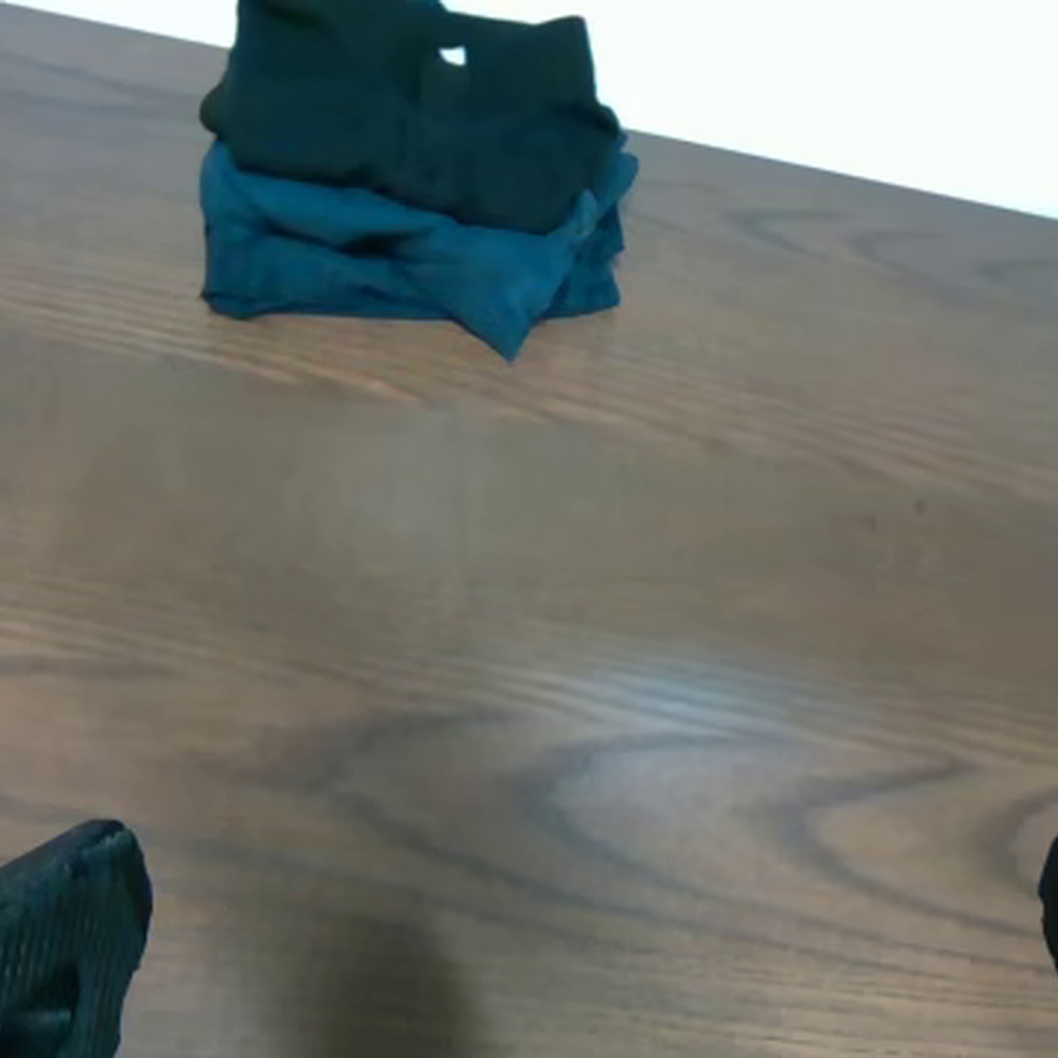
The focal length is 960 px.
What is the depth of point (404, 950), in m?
0.348
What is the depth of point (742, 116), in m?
0.741
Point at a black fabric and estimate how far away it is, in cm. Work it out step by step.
Position in the image: (342, 107)
Edge pixels: (216, 89), (619, 132)
Size in the image = sqrt((619 - 216)^2 + (132 - 89)^2) = 405 px
Actual size ≈ 22.6 cm
Depth = focal length * actual size / size in the image = 960 * 22.6 / 405 = 53.6 cm
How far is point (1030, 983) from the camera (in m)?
0.387
